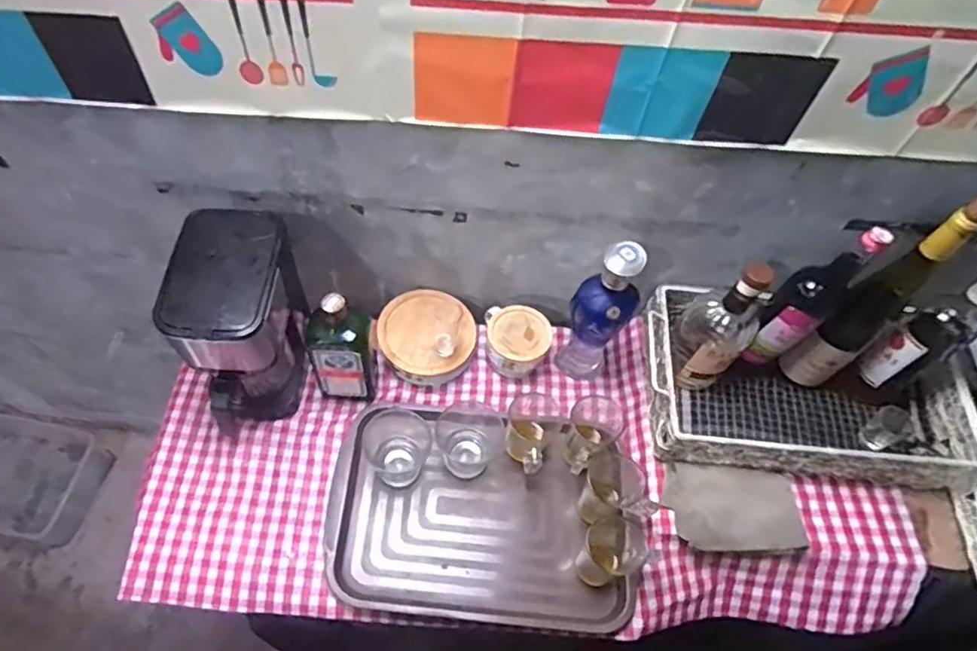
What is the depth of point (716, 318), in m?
0.751
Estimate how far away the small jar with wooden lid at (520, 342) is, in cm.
92.6
